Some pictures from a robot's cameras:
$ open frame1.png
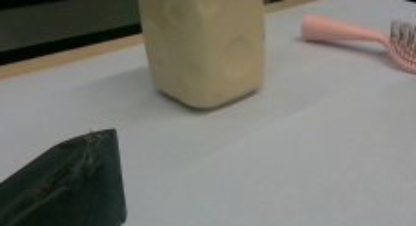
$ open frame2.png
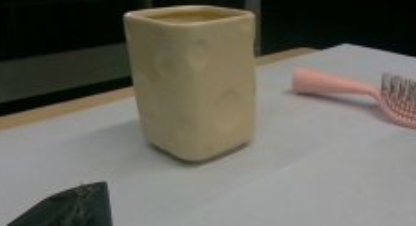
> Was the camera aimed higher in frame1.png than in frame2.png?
no
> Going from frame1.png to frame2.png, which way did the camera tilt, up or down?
up
